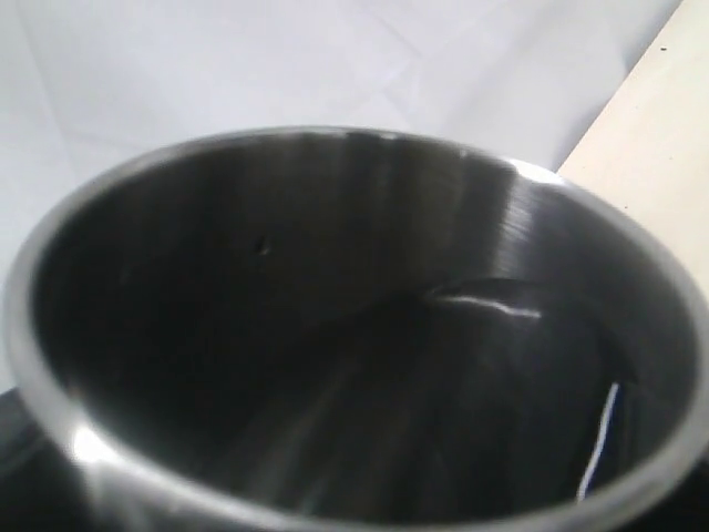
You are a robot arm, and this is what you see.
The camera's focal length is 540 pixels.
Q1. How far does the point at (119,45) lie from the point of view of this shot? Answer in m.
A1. 0.353 m

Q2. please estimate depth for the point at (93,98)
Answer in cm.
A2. 34.7 cm

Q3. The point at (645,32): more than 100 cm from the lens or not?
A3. No

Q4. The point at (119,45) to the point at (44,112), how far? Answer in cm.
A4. 6.3 cm

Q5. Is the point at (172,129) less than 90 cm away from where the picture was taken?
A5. Yes

